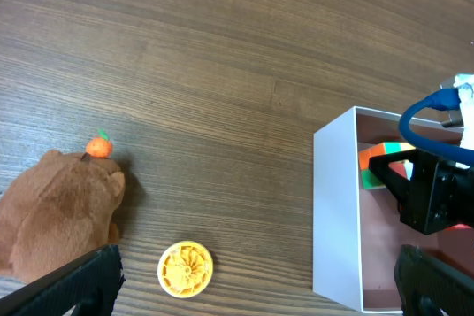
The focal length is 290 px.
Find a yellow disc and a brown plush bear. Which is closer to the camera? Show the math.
Yellow disc: at (185, 267), depth ≈ 27.0 cm
Brown plush bear: at (48, 226), depth ≈ 20.0 cm
Compare the depths: 20.0 < 27.0
Answer: brown plush bear
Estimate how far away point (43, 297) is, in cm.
6.3
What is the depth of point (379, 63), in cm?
43.7
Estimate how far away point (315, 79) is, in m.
0.396
